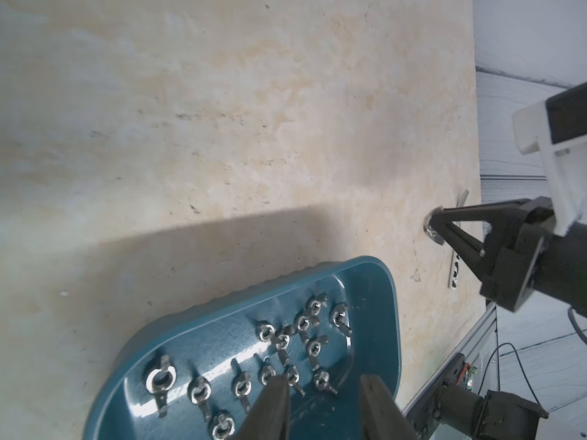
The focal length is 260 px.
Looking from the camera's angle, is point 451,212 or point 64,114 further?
point 451,212

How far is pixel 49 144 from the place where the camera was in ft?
0.539

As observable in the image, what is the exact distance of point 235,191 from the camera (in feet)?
0.747

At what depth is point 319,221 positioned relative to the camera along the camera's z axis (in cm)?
28.1

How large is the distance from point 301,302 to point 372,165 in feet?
0.606

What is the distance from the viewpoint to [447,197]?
0.455 metres

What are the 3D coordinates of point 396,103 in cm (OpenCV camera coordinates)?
(14.6, -15.3, 36.2)

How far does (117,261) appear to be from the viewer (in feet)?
0.595

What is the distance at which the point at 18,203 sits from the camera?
0.515 ft

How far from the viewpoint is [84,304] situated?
172 mm

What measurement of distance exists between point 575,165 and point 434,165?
0.276 meters

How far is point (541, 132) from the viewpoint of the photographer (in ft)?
0.540

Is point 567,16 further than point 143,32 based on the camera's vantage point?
Yes

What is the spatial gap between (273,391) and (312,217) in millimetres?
205

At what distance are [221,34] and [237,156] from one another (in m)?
0.090

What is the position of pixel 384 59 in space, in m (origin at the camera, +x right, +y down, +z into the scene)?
(0.121, -0.198, 0.345)

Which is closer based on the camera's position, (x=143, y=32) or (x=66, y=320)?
(x=66, y=320)

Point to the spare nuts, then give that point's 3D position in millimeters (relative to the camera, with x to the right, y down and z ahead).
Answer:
(281, 340), at (-11, 108, 247)
